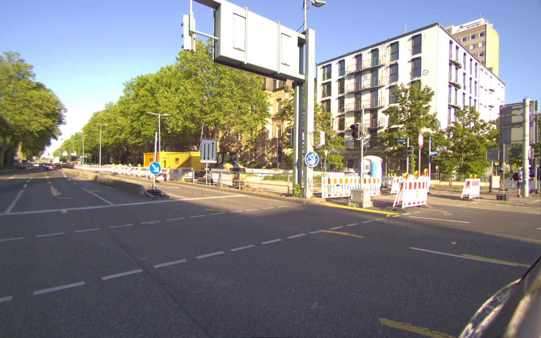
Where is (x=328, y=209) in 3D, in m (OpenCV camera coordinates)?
(2.06, 1.43, 9.45)

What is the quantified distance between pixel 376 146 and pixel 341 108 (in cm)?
722

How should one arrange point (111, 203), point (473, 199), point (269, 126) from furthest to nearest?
1. point (269, 126)
2. point (473, 199)
3. point (111, 203)

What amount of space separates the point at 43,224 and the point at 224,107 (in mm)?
32131

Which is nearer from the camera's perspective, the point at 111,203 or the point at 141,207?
the point at 141,207

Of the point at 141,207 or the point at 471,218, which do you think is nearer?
the point at 471,218

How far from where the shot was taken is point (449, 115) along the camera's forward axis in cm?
3585

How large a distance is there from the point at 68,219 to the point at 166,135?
52919mm

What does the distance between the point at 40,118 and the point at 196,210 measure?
5839 cm

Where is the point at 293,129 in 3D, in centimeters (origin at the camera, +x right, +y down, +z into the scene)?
(119, -155, 1252)

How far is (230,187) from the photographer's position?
16334mm

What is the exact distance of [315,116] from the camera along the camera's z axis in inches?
1343

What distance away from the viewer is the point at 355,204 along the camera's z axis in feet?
34.8

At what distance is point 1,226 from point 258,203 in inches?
290

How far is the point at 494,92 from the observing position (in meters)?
49.8

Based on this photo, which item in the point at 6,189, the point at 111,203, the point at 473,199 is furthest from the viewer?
the point at 6,189

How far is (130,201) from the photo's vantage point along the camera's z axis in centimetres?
1126

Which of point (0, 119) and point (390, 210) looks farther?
point (0, 119)

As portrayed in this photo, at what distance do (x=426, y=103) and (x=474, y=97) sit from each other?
48.6 feet

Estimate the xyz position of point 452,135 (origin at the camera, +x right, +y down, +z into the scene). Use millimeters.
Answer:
(20786, -3282, 31407)

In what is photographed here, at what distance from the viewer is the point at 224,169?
17207mm

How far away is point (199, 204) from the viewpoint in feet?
34.0

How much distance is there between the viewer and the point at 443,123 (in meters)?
34.6
